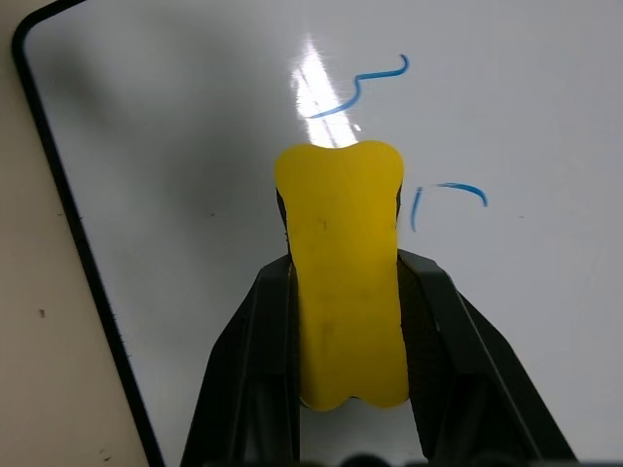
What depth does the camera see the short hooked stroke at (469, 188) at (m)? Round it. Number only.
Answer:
0.13
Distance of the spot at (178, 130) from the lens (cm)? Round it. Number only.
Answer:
13
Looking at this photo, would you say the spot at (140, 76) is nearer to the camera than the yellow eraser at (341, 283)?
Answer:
No
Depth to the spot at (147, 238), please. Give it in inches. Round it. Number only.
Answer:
5
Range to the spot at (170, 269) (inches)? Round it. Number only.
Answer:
5
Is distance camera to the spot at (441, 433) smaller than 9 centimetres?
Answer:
Yes
